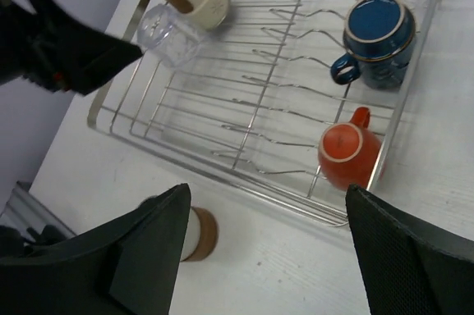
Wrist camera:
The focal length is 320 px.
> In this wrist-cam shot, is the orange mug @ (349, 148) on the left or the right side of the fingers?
Right.
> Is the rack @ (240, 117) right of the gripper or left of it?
Left.
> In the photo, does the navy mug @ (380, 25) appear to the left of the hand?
Nope.
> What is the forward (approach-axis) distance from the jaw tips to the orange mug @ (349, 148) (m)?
0.090 m.
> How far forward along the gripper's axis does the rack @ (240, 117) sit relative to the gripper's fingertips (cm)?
23.3 cm.
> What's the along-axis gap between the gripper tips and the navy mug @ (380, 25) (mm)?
167 mm.
